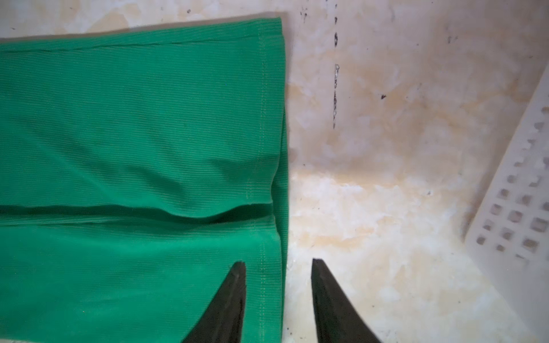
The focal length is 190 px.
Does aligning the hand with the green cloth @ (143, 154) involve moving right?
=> No
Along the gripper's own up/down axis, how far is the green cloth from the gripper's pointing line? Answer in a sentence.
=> Offset is 3.0 cm up.
